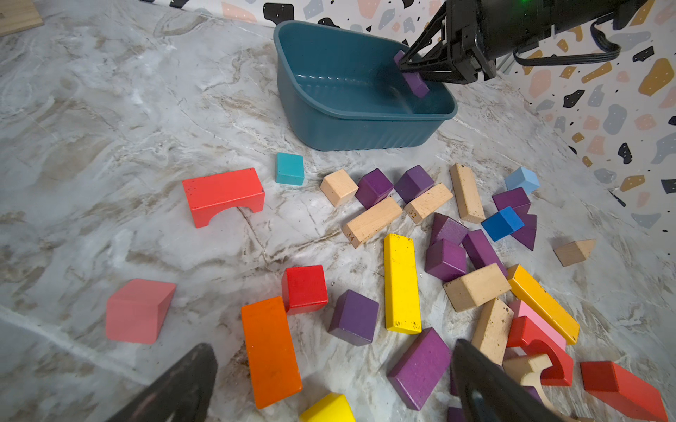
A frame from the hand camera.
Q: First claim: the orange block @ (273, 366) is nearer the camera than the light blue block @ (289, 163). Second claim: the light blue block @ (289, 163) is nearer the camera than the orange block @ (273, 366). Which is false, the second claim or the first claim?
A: the second claim
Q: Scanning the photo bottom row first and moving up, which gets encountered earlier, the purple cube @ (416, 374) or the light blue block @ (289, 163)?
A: the purple cube
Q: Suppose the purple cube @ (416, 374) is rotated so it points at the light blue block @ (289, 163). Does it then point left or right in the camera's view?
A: left
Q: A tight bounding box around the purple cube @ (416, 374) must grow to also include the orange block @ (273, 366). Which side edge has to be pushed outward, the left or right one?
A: left
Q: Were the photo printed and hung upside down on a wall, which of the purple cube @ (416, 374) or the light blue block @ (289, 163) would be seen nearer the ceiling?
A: the purple cube
